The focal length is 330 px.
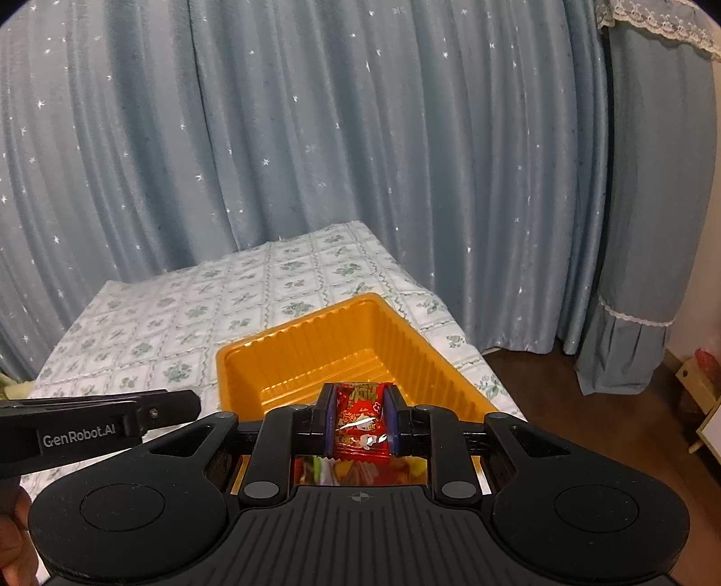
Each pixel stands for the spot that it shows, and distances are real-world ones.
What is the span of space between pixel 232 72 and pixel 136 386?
74.8 cm

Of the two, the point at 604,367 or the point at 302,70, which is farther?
the point at 604,367

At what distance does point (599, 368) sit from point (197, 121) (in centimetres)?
156.6

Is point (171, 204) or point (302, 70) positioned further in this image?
point (171, 204)

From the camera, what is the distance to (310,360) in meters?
0.42

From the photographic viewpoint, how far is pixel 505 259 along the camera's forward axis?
1168 mm

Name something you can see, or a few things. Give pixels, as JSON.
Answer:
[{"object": "red foil snack packet", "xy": [361, 414]}]

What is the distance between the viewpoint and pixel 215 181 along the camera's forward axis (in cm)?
75.9

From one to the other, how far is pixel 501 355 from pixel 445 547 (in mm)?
1523

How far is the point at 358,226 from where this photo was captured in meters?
0.83

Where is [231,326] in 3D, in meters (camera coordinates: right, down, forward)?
(-0.214, 0.023, 0.539)

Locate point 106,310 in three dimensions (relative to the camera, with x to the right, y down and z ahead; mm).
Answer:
(-652, -5, 694)

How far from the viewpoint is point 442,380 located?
0.978ft

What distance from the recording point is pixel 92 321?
2.149 ft

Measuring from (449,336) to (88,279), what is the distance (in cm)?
103.9

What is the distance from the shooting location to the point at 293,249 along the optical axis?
0.78m

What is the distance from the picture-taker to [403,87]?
773mm

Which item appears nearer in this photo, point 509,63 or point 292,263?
point 292,263
